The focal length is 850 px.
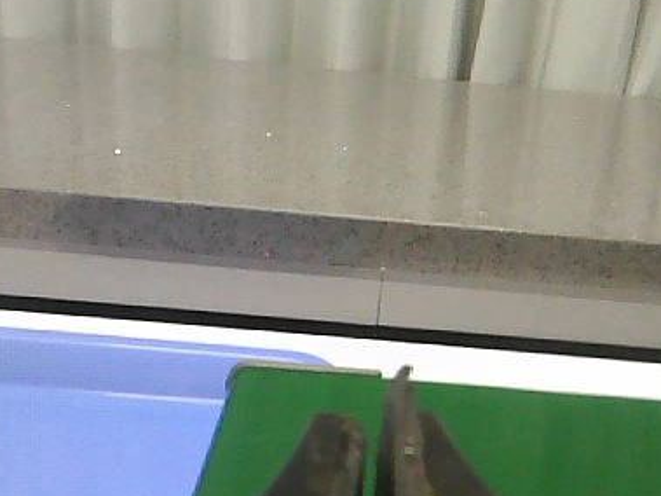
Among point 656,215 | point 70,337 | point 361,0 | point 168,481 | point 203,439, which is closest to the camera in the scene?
point 168,481

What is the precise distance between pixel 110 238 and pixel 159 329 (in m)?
0.075

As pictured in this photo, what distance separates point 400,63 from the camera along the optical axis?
1155mm

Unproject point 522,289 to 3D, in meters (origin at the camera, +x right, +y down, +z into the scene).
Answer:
(0.142, 0.030, 0.627)

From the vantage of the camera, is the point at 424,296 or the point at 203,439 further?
the point at 424,296

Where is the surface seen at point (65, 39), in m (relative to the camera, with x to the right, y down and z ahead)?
(-0.359, -0.283, 1.201)

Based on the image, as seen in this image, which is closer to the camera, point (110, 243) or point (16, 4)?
point (110, 243)

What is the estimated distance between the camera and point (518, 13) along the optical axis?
1114 mm

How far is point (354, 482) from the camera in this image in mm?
95

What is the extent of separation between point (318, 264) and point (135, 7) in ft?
2.223

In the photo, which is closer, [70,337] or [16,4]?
[70,337]

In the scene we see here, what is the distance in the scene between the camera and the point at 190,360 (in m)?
0.541

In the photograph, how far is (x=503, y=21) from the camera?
1115mm

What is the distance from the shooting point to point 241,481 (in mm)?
367

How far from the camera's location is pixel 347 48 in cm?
112.6

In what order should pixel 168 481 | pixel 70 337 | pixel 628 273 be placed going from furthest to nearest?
pixel 628 273 > pixel 70 337 > pixel 168 481

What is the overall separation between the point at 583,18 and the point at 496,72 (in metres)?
0.128

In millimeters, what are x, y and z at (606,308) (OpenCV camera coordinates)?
(206, 45, 629)

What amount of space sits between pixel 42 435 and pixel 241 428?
0.156 m

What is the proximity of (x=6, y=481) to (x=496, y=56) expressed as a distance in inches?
34.00

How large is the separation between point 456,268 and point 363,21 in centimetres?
58.8

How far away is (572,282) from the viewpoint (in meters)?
0.621

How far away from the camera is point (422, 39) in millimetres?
1129
